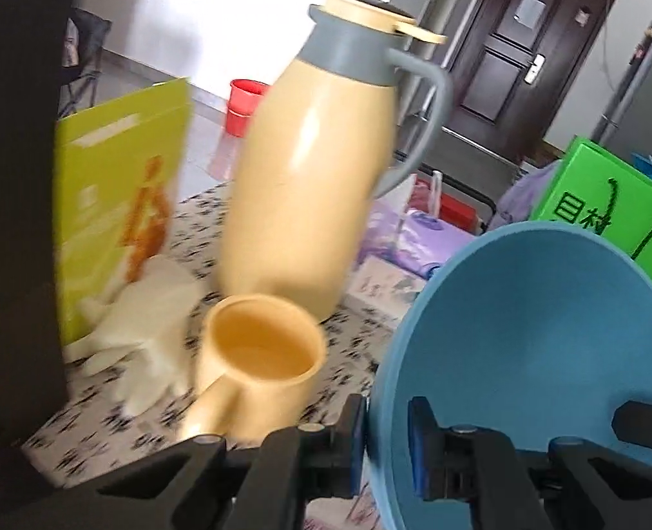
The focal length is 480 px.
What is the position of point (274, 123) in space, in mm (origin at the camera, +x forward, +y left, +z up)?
(396, 45, 119)

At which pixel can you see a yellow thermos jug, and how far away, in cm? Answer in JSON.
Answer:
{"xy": [314, 168], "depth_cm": 40.0}

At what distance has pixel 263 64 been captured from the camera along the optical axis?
2.854 m

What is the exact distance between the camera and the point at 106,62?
3.301 m

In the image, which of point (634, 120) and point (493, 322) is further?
point (634, 120)

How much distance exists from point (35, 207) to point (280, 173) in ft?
0.730

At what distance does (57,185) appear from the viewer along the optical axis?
236mm

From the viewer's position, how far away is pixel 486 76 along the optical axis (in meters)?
4.375

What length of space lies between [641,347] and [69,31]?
0.298 metres

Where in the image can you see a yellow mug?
(257, 369)

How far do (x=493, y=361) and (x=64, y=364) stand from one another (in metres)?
0.291

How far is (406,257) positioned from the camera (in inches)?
24.07

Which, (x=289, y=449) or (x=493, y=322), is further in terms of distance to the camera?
(x=493, y=322)

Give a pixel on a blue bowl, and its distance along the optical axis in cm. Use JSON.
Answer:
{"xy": [540, 369], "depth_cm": 18.8}

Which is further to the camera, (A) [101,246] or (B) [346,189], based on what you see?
(B) [346,189]

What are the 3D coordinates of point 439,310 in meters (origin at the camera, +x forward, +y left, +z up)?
(0.169, -0.040, -0.016)

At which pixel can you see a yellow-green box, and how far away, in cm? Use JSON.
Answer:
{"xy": [120, 201], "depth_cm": 37.9}

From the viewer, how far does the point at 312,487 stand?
94 mm

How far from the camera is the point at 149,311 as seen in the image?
40.4cm

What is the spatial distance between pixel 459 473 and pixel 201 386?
28.2cm

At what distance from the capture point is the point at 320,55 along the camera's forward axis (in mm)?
371
